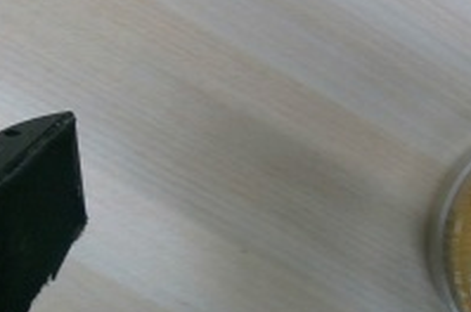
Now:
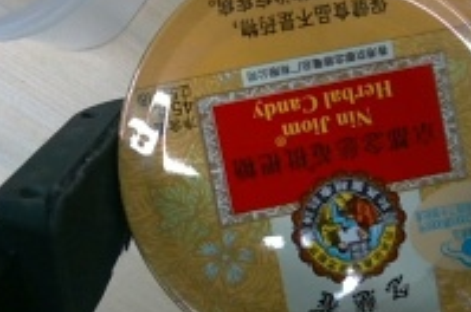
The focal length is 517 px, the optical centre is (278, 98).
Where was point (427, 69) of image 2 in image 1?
moved
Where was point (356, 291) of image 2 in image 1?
moved
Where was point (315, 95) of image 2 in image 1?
moved
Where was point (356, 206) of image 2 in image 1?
moved
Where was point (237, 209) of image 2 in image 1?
moved
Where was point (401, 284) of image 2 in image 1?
moved
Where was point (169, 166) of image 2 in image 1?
moved
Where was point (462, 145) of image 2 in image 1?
moved
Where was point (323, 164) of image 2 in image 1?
moved
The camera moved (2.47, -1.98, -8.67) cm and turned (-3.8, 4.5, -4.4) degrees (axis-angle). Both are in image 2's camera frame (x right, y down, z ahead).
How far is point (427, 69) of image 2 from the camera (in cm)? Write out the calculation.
Same point in image 1: it moved, so can't triangulate
Estimated depth ~ 7.1 cm
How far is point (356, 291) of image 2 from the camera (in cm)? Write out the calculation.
Same point in image 1: it moved, so can't triangulate
Estimated depth ~ 7.1 cm
